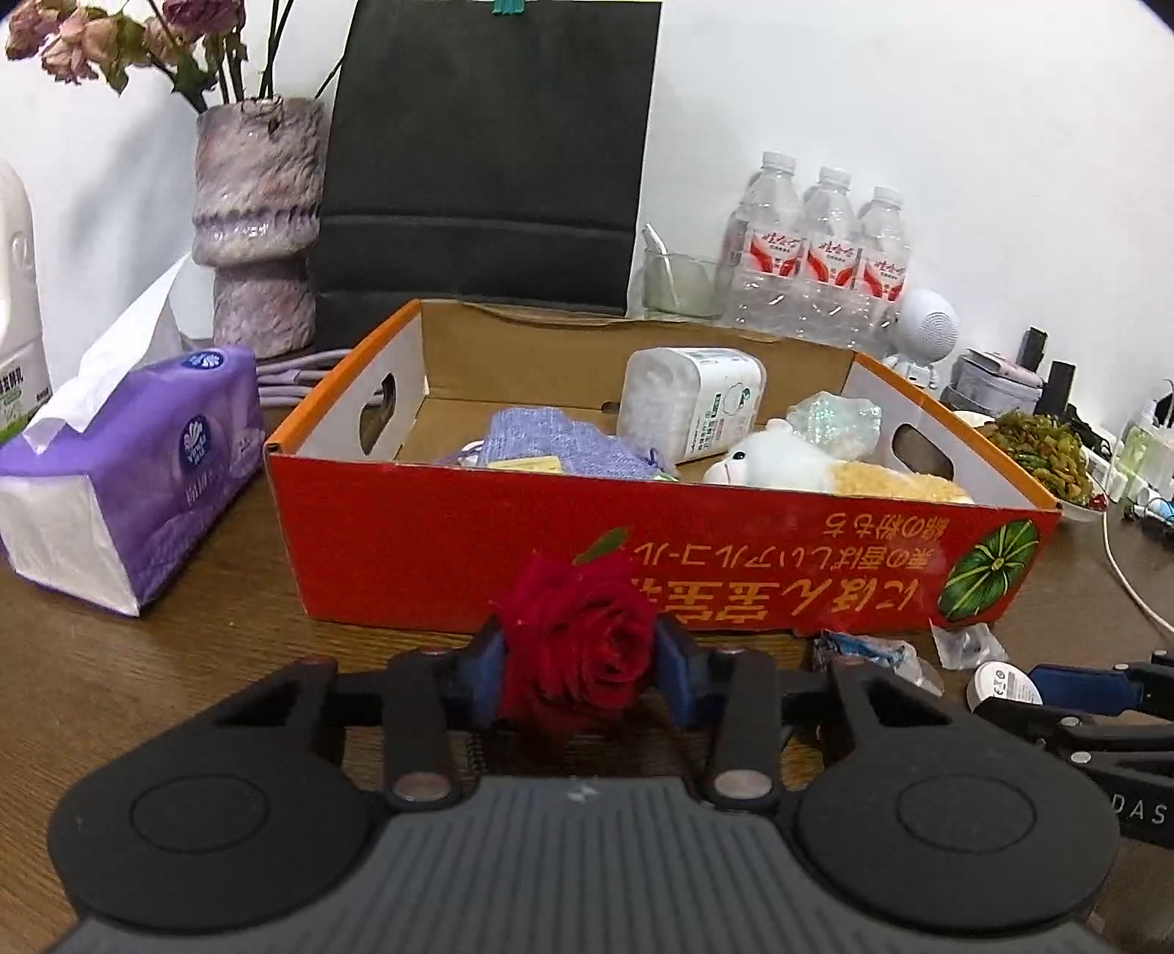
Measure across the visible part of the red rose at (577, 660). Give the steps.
Real span ≈ 4.4 cm
Endpoints: (575, 562), (579, 731)
Apparent span = √((579 - 575)² + (731 - 562)²) = 169 px
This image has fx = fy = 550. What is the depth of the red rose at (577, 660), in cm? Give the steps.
Distance from the camera = focal length · real span / apparent span = 550 · 4.4 / 169 = 14.3 cm
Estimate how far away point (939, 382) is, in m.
0.586
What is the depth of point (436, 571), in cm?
17.2
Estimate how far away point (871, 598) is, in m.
0.196
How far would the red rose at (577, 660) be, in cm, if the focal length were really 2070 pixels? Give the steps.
Distance from the camera = focal length · real span / apparent span = 2070 · 4.4 / 169 = 53.9 cm
